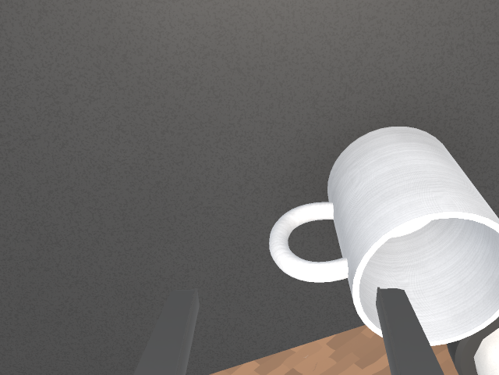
Distance from the fingertips to the surface at 73,169: 7.7 inches.
The lateral shift required before the jaws line up with the mug is 3.2 inches to the right.
Along the camera's viewing axis, the mug is 12.2 inches out.
